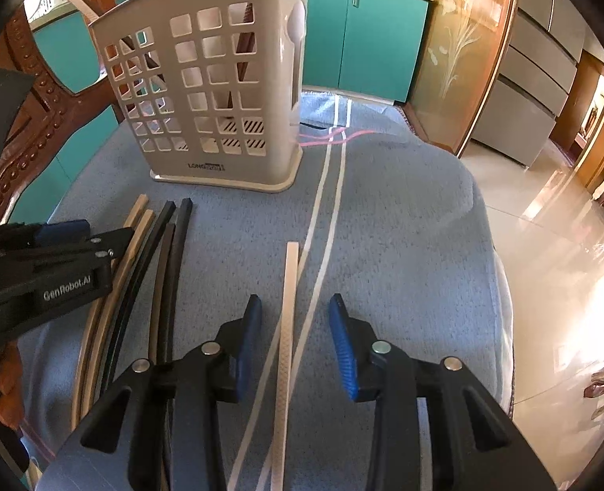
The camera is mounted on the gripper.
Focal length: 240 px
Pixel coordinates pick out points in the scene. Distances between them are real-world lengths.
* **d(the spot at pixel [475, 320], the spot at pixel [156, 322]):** 18.6 centimeters
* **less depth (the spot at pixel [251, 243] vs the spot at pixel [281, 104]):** The spot at pixel [281, 104]
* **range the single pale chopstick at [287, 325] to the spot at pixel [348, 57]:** 142.5 centimeters
